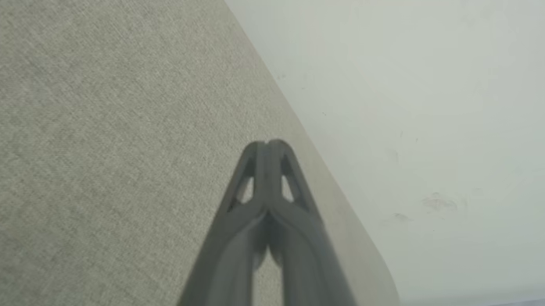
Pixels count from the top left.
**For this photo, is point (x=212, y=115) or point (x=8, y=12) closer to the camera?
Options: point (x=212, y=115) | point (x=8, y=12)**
point (x=8, y=12)

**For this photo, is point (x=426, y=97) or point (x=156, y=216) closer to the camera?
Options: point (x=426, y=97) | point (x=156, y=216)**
point (x=156, y=216)

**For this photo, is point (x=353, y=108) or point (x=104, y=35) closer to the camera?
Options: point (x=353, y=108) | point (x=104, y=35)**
point (x=104, y=35)

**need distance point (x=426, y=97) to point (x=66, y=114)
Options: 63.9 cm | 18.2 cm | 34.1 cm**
63.9 cm

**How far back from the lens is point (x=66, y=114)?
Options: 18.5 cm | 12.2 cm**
18.5 cm

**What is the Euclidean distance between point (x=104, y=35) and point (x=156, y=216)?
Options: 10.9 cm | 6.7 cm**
10.9 cm

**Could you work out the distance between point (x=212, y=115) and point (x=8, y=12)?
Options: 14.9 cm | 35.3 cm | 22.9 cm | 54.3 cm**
14.9 cm

